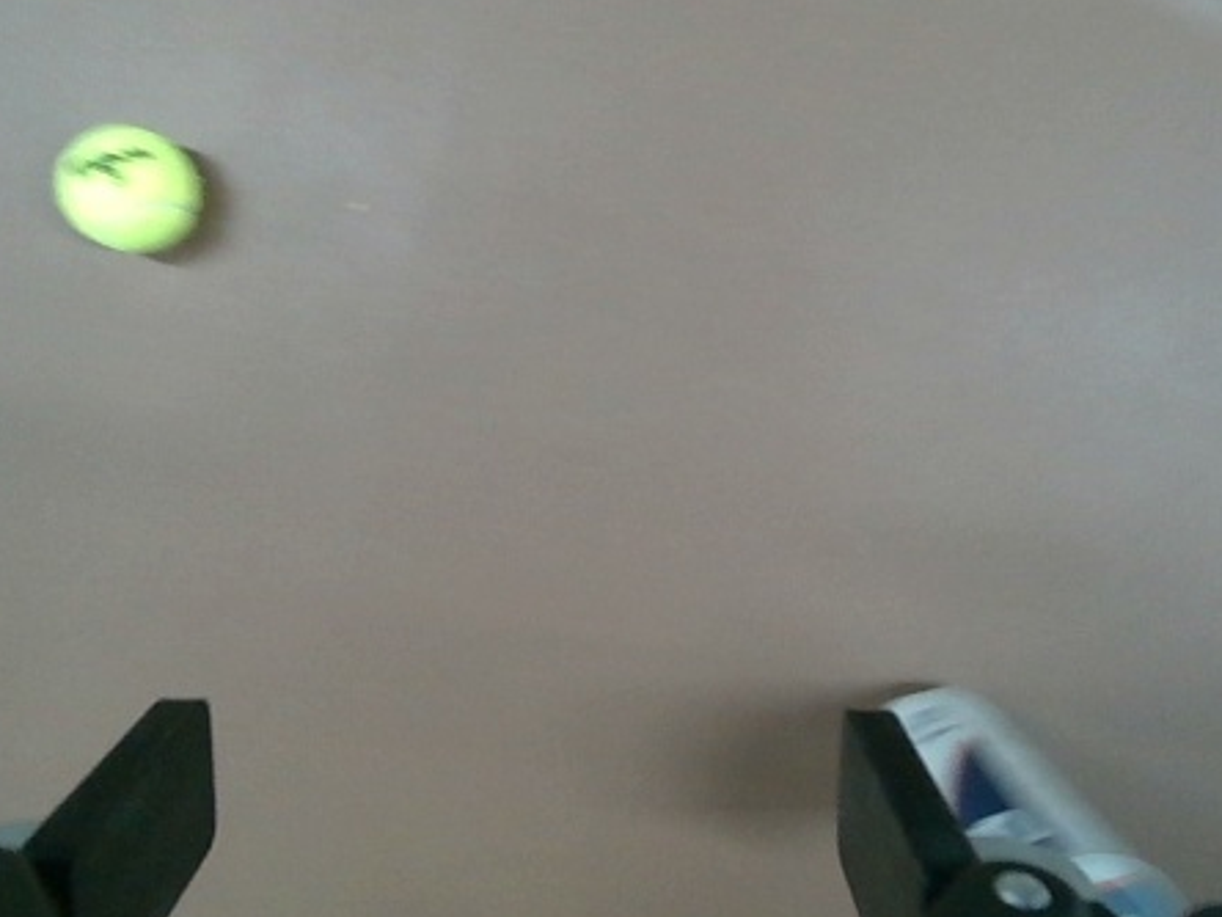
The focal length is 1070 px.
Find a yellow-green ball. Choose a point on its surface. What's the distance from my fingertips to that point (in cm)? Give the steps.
Where the fingertips would meet: at (527, 767), depth ≈ 16.4 cm
Yellow-green ball: at (125, 180), depth ≈ 57.2 cm
Ahead = object depth - fingertip depth = 57.2 - 16.4 = 40.8 cm
Right of the fingertips ≈ -24.3 cm
Down from the fingertips ≈ -16.1 cm
Distance = sqrt(ahead^2 + right^2 + down^2) = sqrt(40.8^2 + (-24.3)^2 + (-16.1)^2) = 50.1 cm
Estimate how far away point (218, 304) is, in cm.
62.8
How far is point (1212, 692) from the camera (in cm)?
62.4
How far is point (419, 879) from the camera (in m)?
0.639
